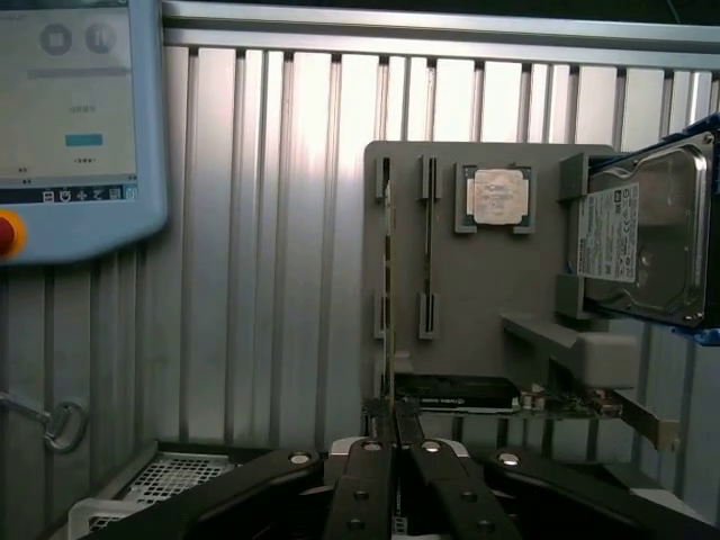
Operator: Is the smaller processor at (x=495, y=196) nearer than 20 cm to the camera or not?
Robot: no
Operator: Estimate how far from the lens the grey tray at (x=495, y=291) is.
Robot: 36.6 cm or so.
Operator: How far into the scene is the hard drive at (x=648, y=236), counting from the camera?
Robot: 25.9 cm.
